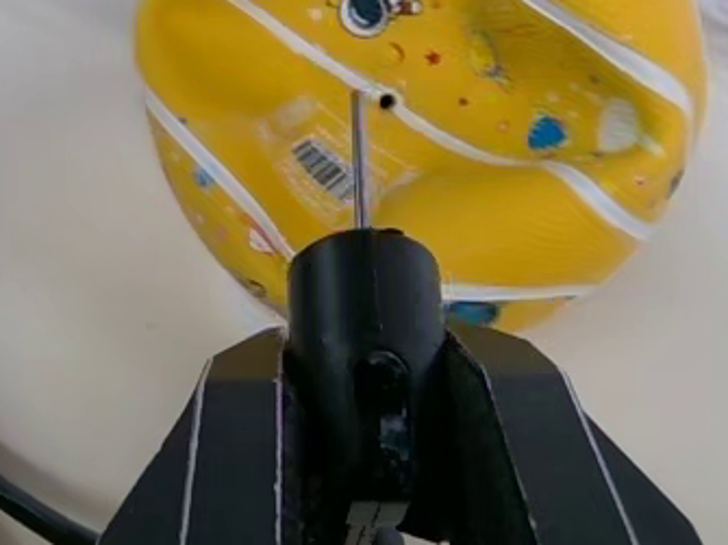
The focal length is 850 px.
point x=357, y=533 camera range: 9cm
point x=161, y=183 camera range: 34cm
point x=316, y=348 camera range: 9cm
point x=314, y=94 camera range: 28cm
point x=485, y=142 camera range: 26cm
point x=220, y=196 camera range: 26cm
